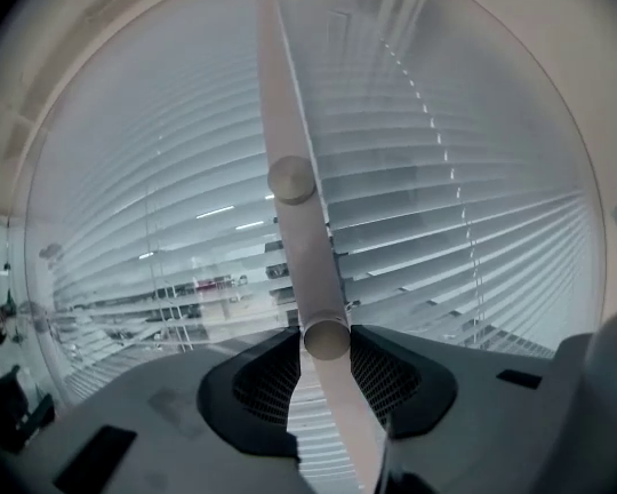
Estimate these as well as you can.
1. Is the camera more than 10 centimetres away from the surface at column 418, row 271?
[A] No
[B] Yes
B
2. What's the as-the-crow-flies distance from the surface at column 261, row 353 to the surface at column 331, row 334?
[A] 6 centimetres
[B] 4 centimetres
B
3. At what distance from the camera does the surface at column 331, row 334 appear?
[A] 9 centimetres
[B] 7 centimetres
A
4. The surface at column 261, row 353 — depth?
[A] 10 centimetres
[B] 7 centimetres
B
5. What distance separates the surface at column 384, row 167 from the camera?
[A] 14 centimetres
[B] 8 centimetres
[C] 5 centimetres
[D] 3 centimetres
A
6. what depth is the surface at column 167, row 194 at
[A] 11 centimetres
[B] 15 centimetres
B
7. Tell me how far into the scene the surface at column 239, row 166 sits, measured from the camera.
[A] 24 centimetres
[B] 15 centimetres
B
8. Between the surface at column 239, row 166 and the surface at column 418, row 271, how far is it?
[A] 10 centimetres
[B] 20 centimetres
B
